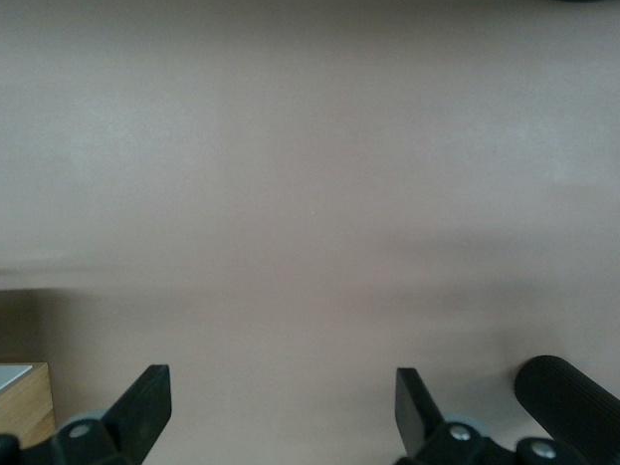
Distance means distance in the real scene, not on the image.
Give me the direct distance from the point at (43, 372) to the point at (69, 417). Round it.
0.08m
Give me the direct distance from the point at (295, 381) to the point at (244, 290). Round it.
0.16m
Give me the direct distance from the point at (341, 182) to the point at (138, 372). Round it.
0.41m
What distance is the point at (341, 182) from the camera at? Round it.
0.54m
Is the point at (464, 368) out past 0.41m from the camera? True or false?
true
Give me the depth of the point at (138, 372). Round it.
0.57m
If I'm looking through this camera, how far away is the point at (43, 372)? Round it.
0.56m
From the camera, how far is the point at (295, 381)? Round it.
0.58m
